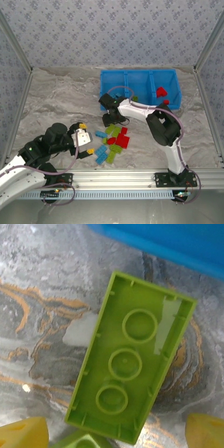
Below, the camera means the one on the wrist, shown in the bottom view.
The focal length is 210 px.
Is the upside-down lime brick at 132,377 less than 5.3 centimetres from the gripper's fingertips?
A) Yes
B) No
A)

